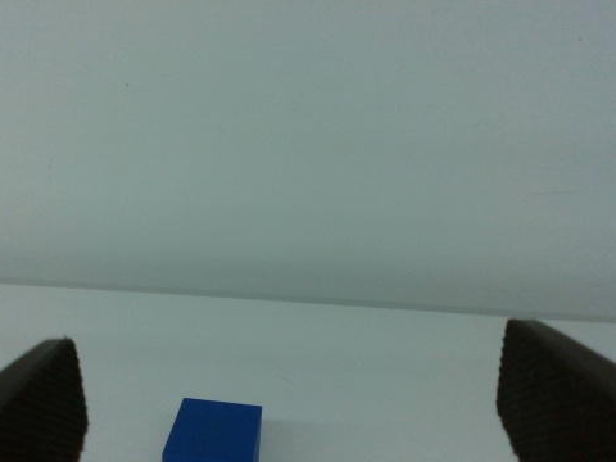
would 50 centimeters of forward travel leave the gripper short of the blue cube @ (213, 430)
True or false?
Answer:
false
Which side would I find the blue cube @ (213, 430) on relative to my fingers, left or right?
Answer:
Left, no doubt.
